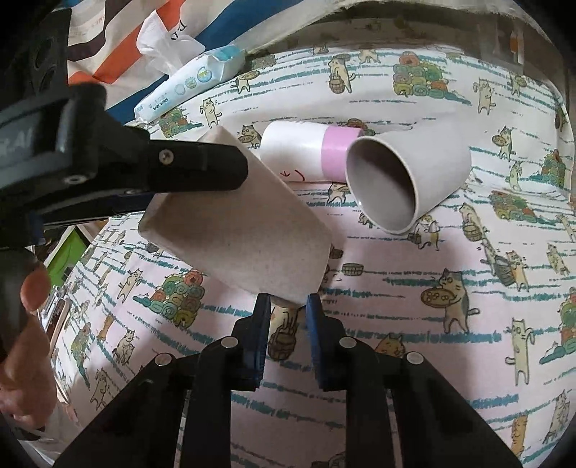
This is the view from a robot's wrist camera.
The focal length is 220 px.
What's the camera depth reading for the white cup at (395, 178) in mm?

204 millimeters.

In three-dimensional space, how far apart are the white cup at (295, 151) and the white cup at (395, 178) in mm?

110 millimeters.

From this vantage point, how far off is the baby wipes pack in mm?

232 millimeters.

